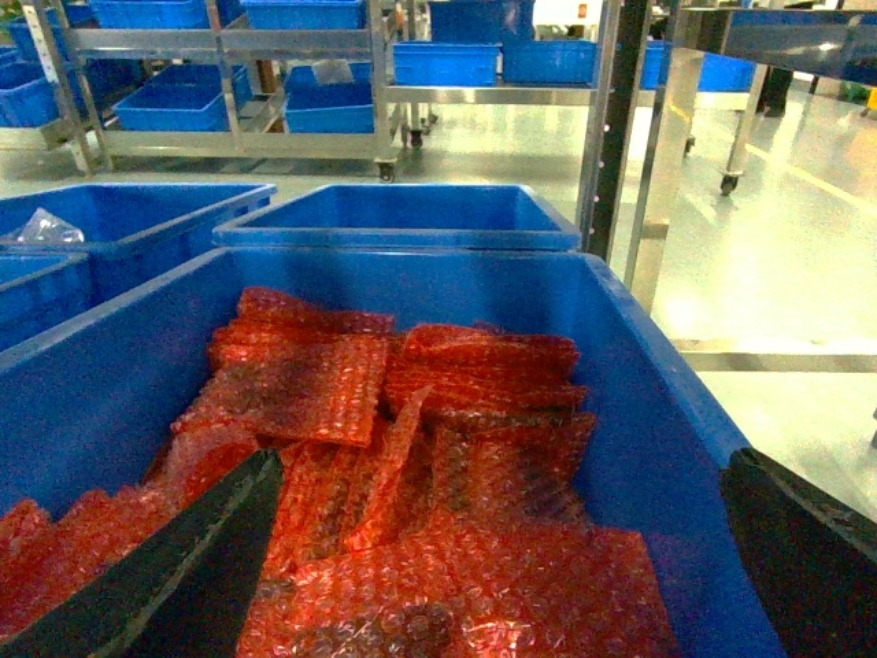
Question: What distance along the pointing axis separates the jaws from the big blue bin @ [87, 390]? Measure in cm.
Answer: approximately 18.3 cm

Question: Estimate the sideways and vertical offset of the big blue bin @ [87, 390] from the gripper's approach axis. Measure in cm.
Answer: 22.0 cm to the left, 11.5 cm down

